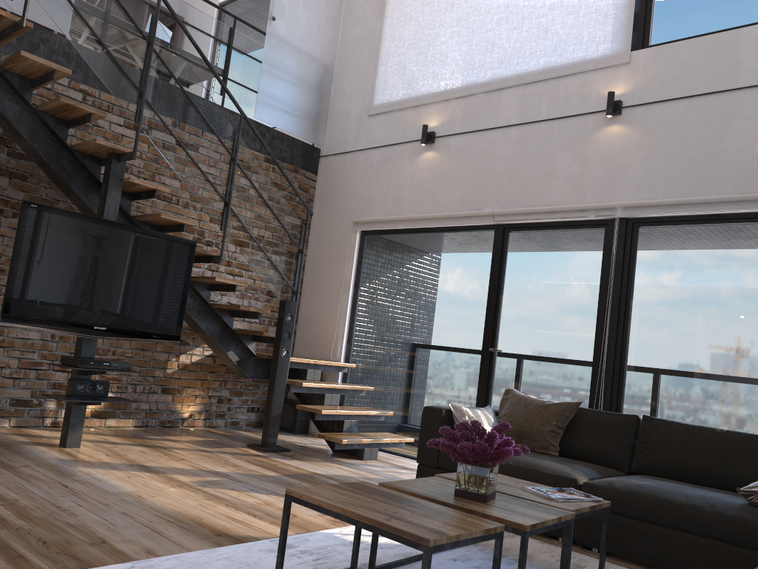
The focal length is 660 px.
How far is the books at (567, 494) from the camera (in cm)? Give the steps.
Opposite edges: (523, 487), (602, 499)
Physical size ≈ 34.6 cm
Apparent size = √((602 - 523)² + (499 - 487)²) = 80 px
Distance = focal length × physical size / apparent size = 660 × 34.6 / 80 = 285.4 cm
